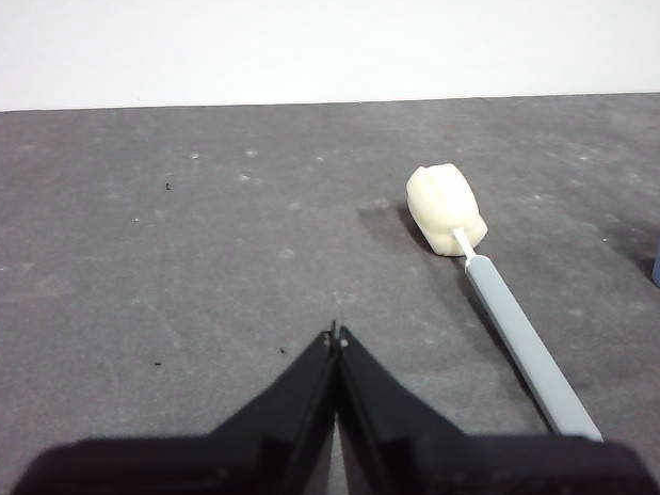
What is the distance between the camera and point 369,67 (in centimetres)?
73.3

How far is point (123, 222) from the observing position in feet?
1.378

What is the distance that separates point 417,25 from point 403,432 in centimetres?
74.3

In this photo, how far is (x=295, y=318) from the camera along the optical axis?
1.064ft

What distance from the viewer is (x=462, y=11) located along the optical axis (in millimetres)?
724

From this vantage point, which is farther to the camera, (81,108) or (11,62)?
(81,108)

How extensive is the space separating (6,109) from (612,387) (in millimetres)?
738

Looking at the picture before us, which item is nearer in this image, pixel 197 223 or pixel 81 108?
pixel 197 223

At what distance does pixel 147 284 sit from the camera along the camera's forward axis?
0.349 metres

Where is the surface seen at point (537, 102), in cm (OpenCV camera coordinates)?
(34.9, -24.3, 81.1)

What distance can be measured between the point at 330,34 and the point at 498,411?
588mm

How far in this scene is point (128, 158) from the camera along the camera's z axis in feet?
1.756

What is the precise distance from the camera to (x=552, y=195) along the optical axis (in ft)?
1.673

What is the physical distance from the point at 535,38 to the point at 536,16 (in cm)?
3.4

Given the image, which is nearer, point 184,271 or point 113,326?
point 113,326

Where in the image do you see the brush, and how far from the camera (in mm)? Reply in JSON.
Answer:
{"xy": [498, 309], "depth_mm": 311}

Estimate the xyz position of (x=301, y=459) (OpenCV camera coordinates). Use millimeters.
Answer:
(-5, 36, 82)

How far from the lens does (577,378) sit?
29.0cm
